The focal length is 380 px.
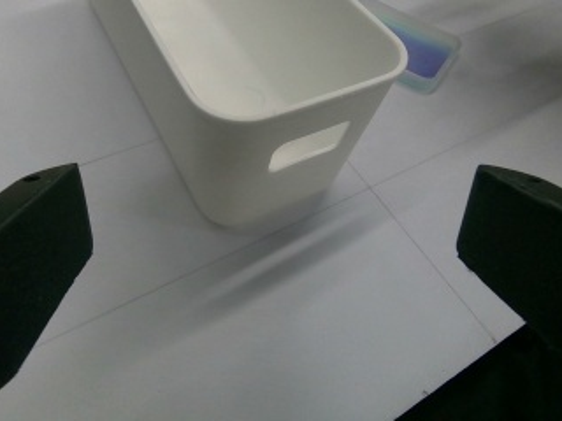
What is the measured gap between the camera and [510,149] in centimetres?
28.3

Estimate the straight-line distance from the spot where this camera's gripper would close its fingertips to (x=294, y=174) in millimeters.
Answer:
83

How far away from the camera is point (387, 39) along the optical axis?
171mm

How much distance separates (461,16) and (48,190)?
0.400 m

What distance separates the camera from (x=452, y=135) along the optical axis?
281 millimetres

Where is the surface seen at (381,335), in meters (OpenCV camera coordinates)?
(0.051, 0.064, 0.198)

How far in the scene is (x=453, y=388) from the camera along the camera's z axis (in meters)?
0.193

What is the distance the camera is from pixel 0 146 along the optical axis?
0.218 metres

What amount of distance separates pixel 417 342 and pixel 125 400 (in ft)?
0.470

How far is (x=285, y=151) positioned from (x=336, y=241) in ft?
0.224

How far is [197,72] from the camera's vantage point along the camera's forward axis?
27.4 cm

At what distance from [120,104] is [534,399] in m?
0.292

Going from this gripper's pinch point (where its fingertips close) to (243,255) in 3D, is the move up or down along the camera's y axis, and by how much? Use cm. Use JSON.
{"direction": "down", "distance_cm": 2.9}

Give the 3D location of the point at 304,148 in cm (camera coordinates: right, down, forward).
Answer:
(1.5, -4.1, 25.2)

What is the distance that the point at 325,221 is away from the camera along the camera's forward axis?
0.747 ft

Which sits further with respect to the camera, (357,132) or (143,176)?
(143,176)

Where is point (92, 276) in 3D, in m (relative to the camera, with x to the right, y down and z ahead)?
(-0.097, 0.034, 0.188)

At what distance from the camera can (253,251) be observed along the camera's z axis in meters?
0.210

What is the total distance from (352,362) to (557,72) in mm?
312

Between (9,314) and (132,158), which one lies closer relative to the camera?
(9,314)

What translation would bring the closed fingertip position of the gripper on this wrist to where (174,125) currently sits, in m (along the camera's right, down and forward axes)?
(-0.047, -0.037, 0.073)

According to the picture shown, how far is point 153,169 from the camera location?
0.228 meters

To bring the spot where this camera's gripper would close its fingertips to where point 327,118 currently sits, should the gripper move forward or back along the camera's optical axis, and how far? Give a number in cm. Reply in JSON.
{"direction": "forward", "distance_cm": 4.8}

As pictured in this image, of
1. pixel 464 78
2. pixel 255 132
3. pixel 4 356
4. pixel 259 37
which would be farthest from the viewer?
pixel 464 78

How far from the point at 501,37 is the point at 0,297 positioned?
418 mm

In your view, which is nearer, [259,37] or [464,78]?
[259,37]

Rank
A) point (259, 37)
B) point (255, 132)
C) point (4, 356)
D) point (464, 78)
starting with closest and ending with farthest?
point (4, 356) → point (255, 132) → point (259, 37) → point (464, 78)
